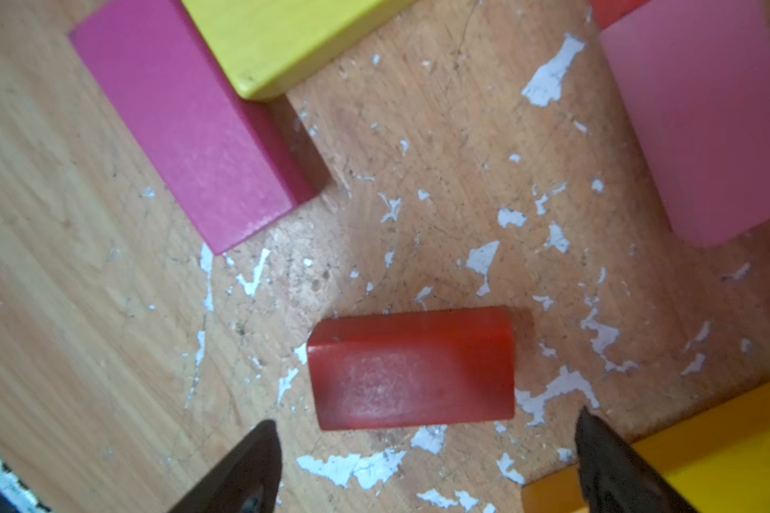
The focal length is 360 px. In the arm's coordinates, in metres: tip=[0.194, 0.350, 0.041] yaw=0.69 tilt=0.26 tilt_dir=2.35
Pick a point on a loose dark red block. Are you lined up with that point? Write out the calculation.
Loose dark red block: pixel (410, 368)
Going straight down, the gripper lands at: (432, 408)
Error right in the image ≈ -0.007 m
Error up in the image ≈ 0.012 m
Image right, in the arm's axes = (cos(yaw), sin(yaw)) = (cos(0.69), sin(0.69)) = (0.771, 0.637)
Image up, in the arm's axes = (-sin(yaw), cos(yaw)) = (-0.637, 0.771)
Move = error right × image right + error up × image up = -0.007 × (0.771, 0.637) + 0.012 × (-0.637, 0.771) = (-0.013, 0.005) m
Goal = tip + move = (0.194, 0.350) + (-0.013, 0.005) = (0.181, 0.355) m
Length of the move = √((-0.013)² + 0.005²) = 0.014 m
Lined up (within 0.02 m)? 0.014 < 0.02, so yes
